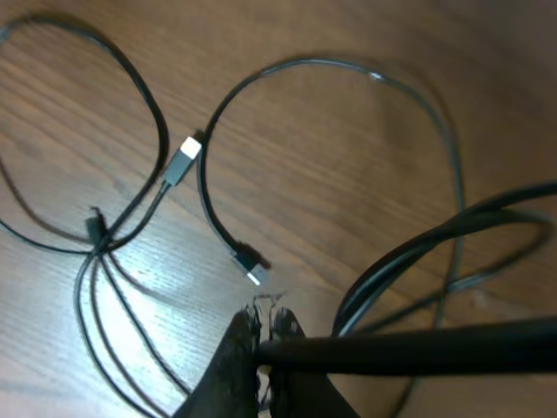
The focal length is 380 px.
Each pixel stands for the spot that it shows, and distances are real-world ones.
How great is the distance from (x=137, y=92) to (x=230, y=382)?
0.27 meters

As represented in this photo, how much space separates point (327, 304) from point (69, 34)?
11.74 inches

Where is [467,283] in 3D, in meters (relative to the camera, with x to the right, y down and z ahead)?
(0.159, 0.063, 0.328)

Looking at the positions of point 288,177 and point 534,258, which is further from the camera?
point 534,258

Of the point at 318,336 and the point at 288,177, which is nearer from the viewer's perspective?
the point at 288,177

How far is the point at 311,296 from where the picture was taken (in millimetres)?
321

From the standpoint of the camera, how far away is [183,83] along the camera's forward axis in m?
0.29

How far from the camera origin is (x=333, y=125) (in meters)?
0.30

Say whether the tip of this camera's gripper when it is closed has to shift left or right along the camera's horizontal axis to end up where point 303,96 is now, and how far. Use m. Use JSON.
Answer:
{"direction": "right", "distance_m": 0.025}

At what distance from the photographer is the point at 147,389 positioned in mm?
326

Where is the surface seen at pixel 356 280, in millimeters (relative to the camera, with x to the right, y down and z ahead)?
(65, 60, 321)

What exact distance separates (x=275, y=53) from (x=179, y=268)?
0.618 feet

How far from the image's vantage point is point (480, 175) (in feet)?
1.03

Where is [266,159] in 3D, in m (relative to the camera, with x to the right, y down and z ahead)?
(-0.010, -0.039, 0.301)

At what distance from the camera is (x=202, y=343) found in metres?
0.32

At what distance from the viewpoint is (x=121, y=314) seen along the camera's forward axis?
0.31 metres

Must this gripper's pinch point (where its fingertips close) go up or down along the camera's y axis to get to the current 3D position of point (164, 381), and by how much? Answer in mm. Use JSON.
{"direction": "down", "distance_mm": 117}

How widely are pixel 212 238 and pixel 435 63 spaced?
22.3 centimetres

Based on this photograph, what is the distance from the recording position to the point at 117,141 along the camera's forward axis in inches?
11.44

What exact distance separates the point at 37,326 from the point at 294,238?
0.23 metres

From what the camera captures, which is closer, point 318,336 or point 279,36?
point 279,36

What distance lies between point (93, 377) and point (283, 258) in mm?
199

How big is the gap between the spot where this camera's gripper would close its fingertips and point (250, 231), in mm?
216

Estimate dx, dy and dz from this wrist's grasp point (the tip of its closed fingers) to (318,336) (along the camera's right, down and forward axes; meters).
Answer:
(0.040, 0.075, 0.232)

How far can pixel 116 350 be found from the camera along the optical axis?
1.043 feet
